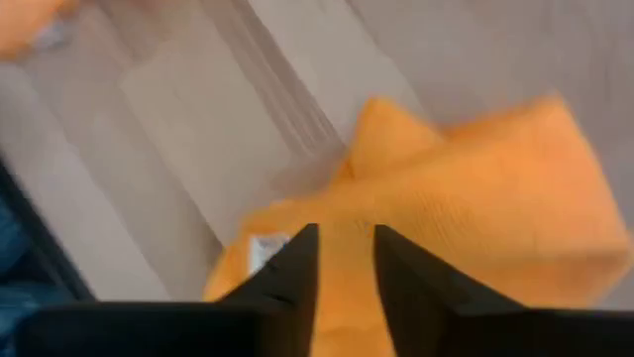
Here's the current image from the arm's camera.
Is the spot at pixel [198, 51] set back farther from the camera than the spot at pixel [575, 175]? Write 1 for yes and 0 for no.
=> 1
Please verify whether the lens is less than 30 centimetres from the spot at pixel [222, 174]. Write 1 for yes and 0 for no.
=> 1
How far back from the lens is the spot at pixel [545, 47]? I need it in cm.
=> ~16.7 centimetres
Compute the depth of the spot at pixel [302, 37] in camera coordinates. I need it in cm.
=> ~17.9 centimetres
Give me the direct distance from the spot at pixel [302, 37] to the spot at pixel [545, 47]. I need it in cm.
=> ~12.9 centimetres
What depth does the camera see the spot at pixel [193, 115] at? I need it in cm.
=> ~18.9 centimetres
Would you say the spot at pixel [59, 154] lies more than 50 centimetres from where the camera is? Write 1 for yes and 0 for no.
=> 0
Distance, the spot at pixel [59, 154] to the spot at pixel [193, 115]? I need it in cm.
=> ~9.3 centimetres
